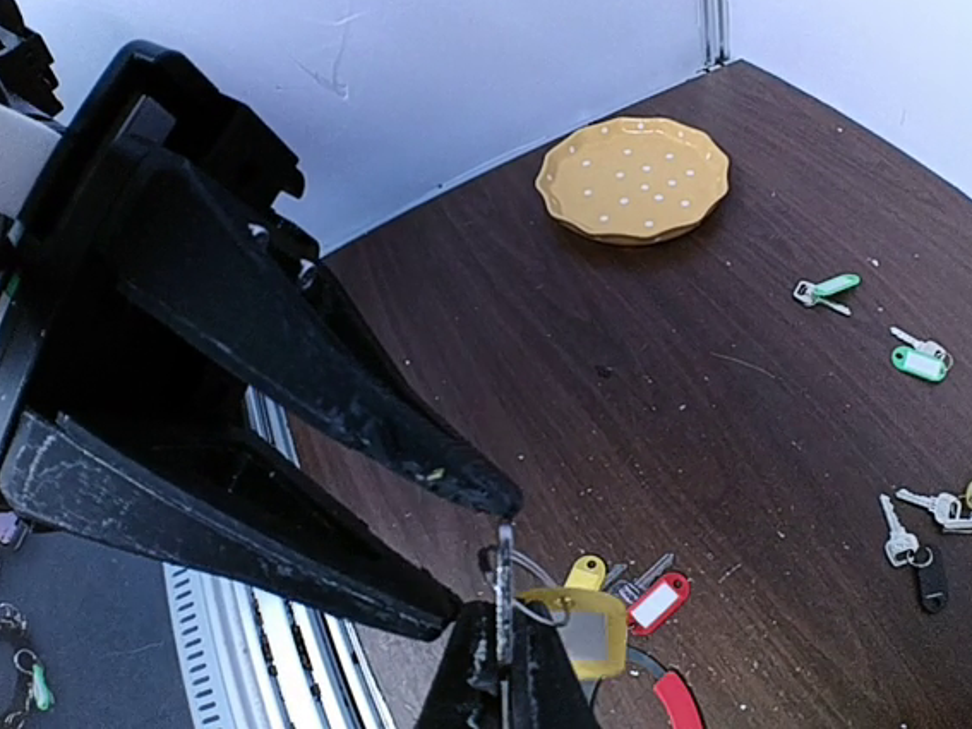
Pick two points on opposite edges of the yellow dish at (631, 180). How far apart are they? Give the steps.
True span ≈ 19.3 cm
Edge pixels: (535, 181), (727, 181)
Span in pixels = 727 - 535 = 192 px
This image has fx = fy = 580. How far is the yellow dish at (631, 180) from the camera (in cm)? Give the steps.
Distance from the camera = focal length · true span / span in pixels = 580 · 19.3 / 192 = 58.3 cm
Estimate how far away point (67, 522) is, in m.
0.074
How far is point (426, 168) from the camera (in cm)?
69.9
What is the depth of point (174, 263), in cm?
8.0
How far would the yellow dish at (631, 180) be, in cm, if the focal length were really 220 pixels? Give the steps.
Distance from the camera = focal length · true span / span in pixels = 220 · 19.3 / 192 = 22.1 cm
